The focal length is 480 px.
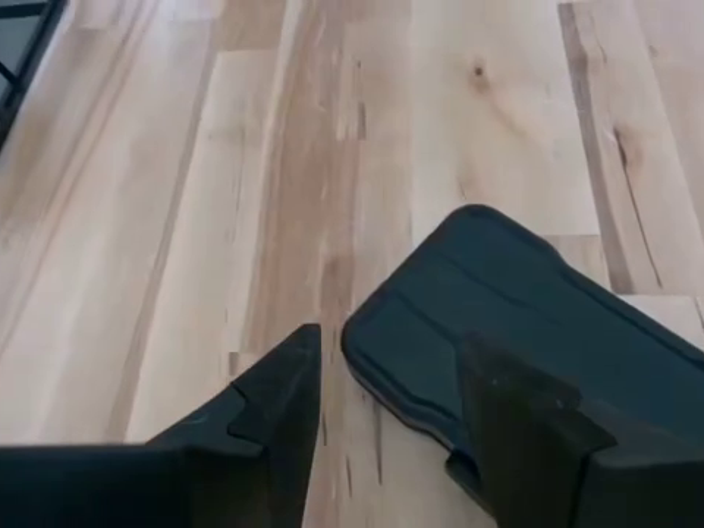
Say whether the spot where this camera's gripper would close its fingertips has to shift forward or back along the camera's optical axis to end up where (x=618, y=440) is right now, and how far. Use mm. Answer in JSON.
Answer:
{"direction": "back", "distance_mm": 48}

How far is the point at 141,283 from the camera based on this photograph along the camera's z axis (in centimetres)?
25.2

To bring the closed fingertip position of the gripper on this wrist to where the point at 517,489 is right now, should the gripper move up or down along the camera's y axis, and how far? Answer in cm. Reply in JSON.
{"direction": "down", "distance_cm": 1.7}

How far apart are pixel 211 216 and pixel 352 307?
0.10m

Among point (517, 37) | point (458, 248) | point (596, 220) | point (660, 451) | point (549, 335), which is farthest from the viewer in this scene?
point (517, 37)

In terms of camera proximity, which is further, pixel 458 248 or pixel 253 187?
pixel 253 187

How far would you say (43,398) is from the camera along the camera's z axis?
0.23 meters

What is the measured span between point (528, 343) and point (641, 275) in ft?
0.26

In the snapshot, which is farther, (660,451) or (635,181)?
(635,181)

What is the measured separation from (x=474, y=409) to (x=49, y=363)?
23.3cm

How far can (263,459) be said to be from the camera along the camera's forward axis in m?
0.06

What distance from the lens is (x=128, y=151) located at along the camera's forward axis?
0.29 m

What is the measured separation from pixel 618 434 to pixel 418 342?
0.444ft

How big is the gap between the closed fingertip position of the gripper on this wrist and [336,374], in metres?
0.11

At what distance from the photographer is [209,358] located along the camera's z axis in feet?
0.75

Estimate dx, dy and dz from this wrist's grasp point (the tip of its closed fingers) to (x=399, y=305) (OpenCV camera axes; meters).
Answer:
(0.011, -0.001, 0.095)

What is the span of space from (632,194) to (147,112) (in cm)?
28.9

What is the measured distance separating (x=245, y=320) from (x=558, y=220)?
16.2cm

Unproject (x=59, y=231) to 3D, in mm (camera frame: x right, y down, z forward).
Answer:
(-172, -19, 276)

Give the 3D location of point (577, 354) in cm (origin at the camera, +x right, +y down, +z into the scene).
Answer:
(8.2, 3.3, 17.4)

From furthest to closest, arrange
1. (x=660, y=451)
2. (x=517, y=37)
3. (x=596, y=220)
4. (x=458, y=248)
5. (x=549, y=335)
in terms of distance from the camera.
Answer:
(x=517, y=37), (x=596, y=220), (x=458, y=248), (x=549, y=335), (x=660, y=451)

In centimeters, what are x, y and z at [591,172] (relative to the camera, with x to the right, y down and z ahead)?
(12.2, -4.7, 24.3)

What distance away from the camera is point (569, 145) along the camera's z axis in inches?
9.91

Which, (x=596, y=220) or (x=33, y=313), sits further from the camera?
(x=33, y=313)

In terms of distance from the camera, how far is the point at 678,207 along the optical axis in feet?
0.75

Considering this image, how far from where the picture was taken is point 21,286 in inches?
10.33

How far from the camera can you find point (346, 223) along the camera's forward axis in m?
0.25
